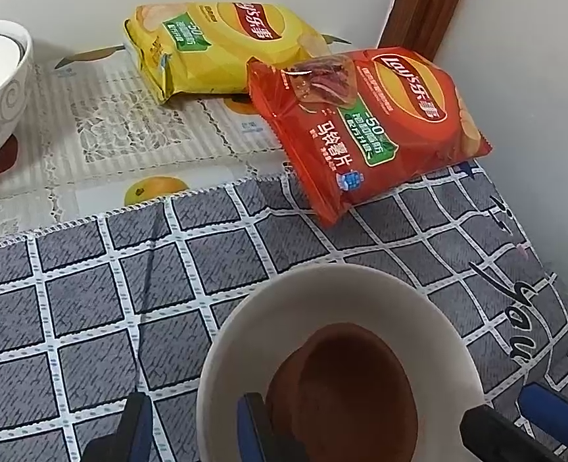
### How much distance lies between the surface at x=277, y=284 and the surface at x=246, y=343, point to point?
25 mm

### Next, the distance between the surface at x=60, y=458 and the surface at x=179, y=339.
82 mm

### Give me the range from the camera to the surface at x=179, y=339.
187 mm

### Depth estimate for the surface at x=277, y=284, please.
155 mm

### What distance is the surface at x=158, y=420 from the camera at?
160 mm

